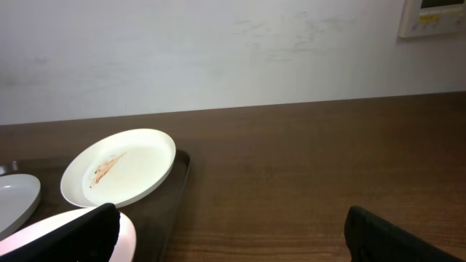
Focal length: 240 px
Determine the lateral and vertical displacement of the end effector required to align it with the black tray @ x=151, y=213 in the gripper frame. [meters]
Go 0.11 meters left and 0.18 meters down.

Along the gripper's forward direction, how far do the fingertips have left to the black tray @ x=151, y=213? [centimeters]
18 centimeters forward.

